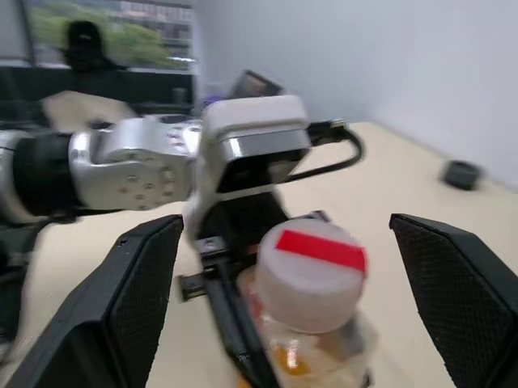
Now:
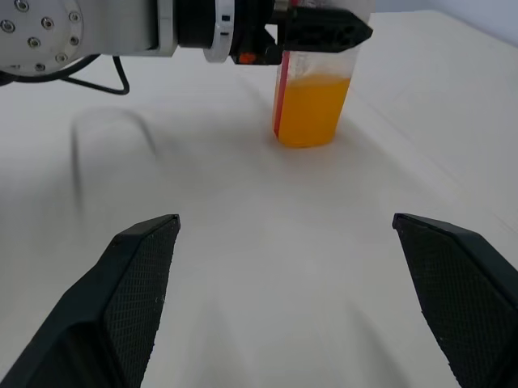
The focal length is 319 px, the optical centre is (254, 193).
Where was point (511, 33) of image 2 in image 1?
[415, 132]
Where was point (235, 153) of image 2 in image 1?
hidden
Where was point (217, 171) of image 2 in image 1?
hidden
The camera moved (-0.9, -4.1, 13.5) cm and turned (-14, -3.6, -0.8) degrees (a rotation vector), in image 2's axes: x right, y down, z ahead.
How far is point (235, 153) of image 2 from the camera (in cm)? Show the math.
Same point in image 1: hidden, so can't triangulate
Estimated depth: about 28.6 cm
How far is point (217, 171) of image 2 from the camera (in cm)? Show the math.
Same point in image 1: hidden, so can't triangulate
Estimated depth: about 26.8 cm
